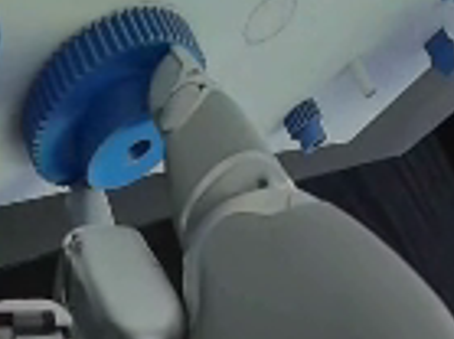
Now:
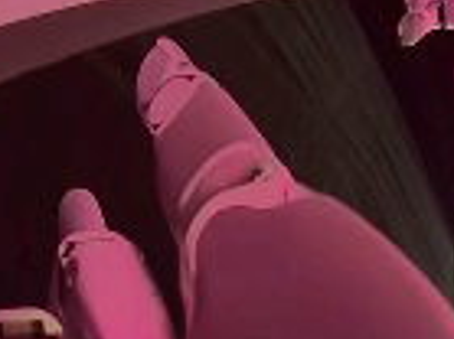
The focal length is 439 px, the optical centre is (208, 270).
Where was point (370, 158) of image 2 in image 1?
out of view
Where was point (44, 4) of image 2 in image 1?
hidden
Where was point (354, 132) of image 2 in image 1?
out of view
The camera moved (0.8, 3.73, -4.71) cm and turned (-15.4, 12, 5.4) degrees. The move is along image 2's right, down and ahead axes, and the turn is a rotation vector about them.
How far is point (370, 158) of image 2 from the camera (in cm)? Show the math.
Match in image 1: out of view, so can't triangulate
Depth ≈ 184.0 cm
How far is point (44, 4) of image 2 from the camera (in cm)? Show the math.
Match in image 1: hidden, so can't triangulate
Depth ≈ 21.2 cm
